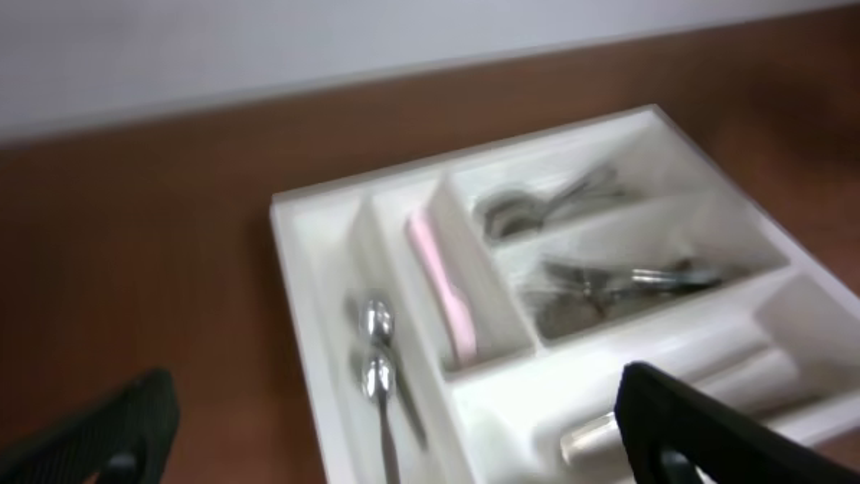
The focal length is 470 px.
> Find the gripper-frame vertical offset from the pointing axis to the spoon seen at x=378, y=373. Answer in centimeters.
Down: 19.3 cm
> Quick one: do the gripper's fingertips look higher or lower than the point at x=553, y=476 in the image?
Higher
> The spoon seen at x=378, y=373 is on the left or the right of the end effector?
Left
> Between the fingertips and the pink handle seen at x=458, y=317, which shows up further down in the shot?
The fingertips
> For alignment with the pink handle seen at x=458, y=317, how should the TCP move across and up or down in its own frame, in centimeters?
Right: 5.2 cm / down: 18.5 cm
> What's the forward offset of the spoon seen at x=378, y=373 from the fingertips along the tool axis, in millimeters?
Approx. 207 mm
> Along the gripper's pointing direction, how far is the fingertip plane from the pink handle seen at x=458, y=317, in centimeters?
Approx. 26.8 cm
